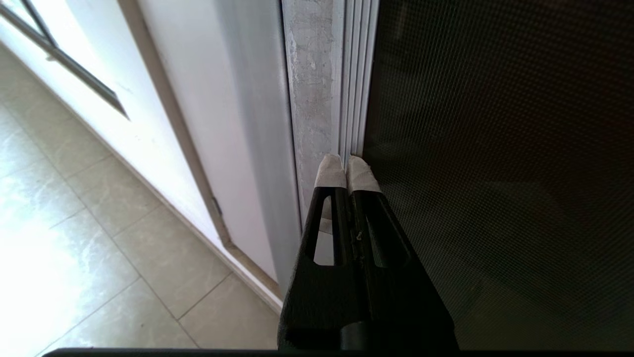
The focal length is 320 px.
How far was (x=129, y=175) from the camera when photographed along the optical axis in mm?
1739

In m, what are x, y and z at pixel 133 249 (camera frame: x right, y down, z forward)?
(-0.871, 0.328, 1.499)

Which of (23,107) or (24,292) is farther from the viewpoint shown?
(23,107)

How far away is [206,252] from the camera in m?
1.475

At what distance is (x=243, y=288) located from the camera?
4.501 ft

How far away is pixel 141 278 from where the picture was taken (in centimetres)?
141.3

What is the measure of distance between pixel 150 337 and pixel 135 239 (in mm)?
480

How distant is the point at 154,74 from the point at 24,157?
1.729 meters

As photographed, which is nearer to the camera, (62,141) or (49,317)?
(49,317)

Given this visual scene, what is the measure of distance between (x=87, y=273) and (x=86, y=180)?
21.81 inches

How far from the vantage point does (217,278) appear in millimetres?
1401

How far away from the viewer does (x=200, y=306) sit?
1336 millimetres

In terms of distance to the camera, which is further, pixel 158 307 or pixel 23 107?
pixel 23 107

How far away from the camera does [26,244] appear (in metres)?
1.489

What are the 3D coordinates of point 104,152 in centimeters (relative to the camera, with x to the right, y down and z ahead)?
(-123.6, -15.2, 183.7)

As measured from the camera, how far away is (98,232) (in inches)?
60.40

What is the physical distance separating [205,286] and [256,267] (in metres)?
0.322
